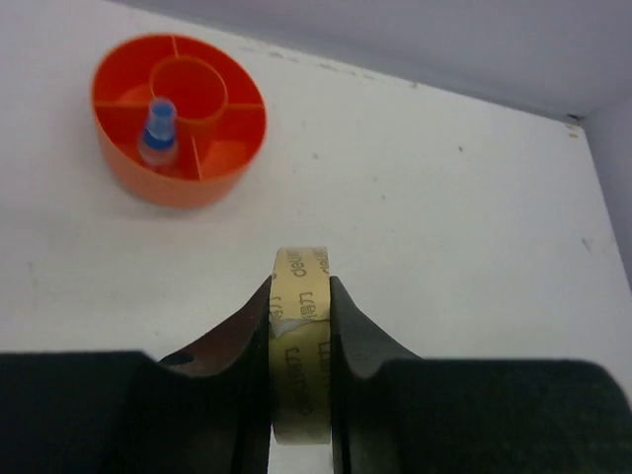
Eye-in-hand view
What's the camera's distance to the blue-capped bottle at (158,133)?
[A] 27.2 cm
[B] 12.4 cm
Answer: A
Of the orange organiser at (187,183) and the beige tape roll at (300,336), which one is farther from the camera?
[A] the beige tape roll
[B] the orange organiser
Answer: B
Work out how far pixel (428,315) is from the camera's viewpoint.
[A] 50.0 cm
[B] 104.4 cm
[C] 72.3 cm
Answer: A
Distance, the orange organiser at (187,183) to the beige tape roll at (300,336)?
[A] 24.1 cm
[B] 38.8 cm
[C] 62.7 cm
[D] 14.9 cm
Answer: A
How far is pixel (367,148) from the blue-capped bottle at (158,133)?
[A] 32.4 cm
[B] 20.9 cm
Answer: A
